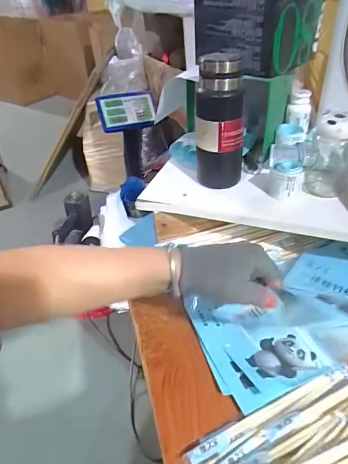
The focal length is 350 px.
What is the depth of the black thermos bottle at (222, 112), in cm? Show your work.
Edges: (219, 52), (219, 189)
Real size ≈ 23.1 cm
Size in the image = 189 − 52 = 137 px
Depth = focal length × real size ÷ size in the image = 350 × 23.1 ÷ 137 = 59.0 cm
